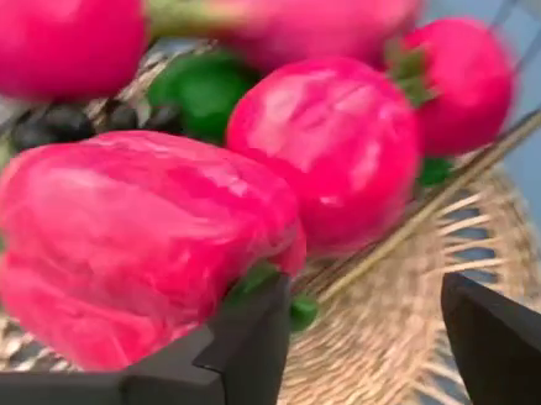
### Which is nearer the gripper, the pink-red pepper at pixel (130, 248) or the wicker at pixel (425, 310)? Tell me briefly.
Should be the pink-red pepper.

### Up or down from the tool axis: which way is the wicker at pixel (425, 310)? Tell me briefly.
You'd move down.

